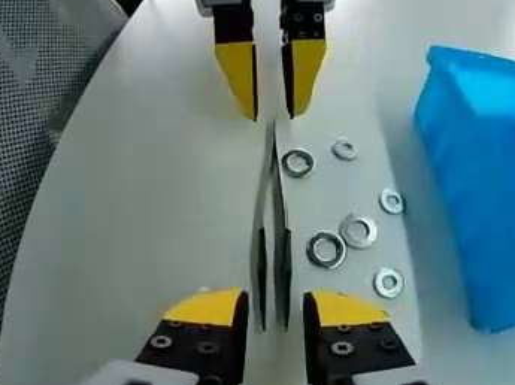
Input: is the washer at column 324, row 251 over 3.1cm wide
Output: No.
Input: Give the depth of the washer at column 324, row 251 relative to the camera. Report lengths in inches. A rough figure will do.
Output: Close to 6in.
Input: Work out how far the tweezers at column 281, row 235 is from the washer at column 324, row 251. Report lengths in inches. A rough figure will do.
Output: My estimate is 1in.
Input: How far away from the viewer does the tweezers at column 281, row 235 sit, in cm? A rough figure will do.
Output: The camera is 15cm from the tweezers at column 281, row 235.
